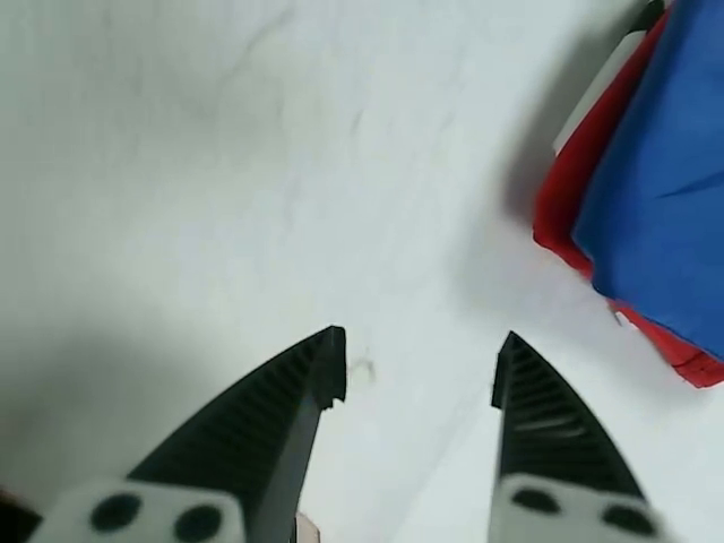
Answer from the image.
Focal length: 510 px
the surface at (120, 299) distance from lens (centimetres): 23
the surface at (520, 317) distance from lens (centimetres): 26
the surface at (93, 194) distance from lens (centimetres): 23
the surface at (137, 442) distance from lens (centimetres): 24
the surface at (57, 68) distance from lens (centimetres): 23
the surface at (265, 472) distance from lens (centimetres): 8
